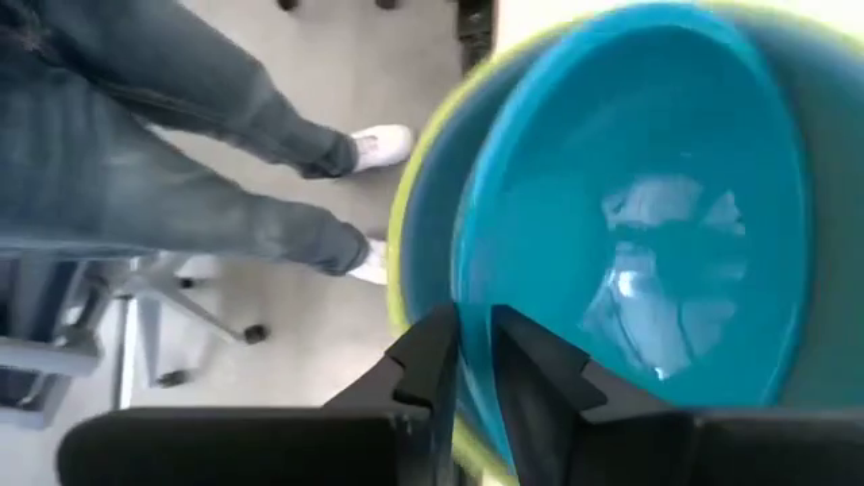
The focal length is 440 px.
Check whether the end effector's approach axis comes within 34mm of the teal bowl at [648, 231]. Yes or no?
no
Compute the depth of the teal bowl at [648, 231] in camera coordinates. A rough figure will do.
158mm
